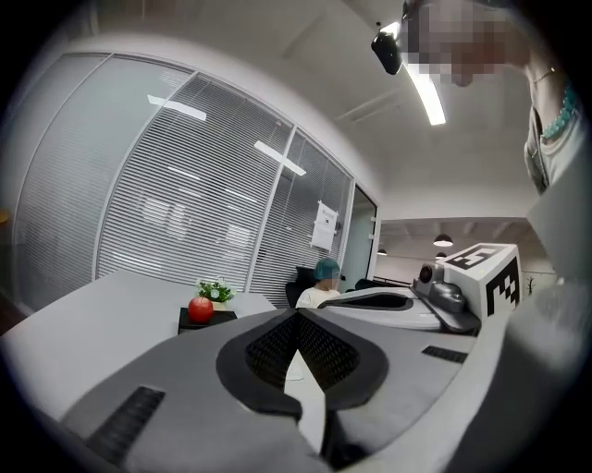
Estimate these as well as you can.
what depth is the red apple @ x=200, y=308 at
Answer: About 353 millimeters
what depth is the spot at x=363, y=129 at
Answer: About 2051 millimeters
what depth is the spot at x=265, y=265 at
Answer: About 1141 millimeters
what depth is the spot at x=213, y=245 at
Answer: About 903 millimeters
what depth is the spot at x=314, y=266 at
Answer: About 1469 millimeters
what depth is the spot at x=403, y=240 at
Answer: About 3910 millimeters
